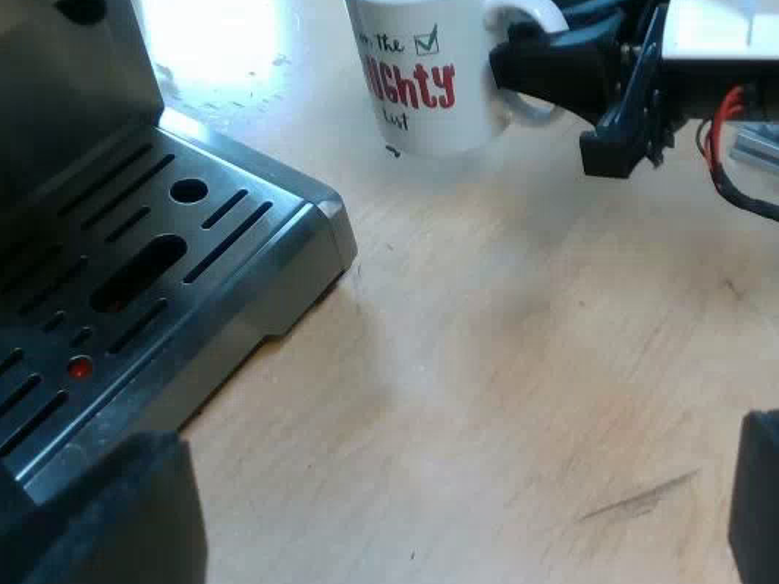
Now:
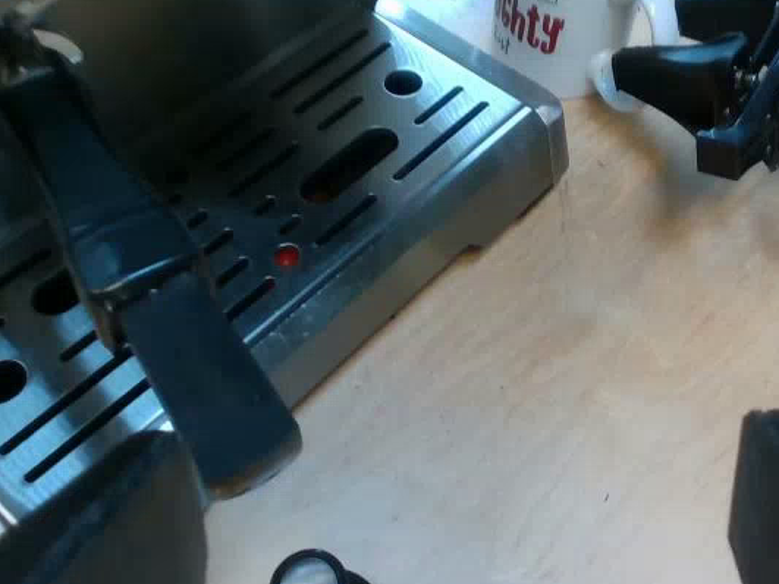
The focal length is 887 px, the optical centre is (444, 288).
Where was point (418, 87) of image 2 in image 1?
[204, 193]
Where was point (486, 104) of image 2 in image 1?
[270, 204]
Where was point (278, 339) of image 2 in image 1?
[74, 450]
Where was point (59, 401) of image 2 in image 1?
out of view
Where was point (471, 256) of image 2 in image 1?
[272, 345]
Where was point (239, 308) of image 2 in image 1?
[33, 425]
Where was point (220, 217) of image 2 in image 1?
[10, 338]
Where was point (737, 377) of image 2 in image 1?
[523, 427]
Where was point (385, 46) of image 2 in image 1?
[169, 157]
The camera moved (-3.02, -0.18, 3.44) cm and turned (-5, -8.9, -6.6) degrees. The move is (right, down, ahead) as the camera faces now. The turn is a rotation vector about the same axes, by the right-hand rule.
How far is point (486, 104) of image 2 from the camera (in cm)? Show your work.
Same point in image 1: (270, 204)
Lens distortion: small
With the camera's turn undone = (270, 204) rotated by (5, 8.9, 6.6) degrees = (424, 116)
Shift in x = 424 - 486 = -62 px
Pixels from centre = 424 - 444 = -20 px
Depth = (focal length × move right - pixels from centre × move ahead) / shift = (887 × (-3.02) - (-20) × 3.44) / (-62) = (-2678.74 - (-68.8)) / (-62) = -2609.94 / (-62) = 42.1 cm
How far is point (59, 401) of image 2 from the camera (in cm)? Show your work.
Same point in image 1: out of view, so can't triangulate
Depth by eye ≈ 32.5 cm
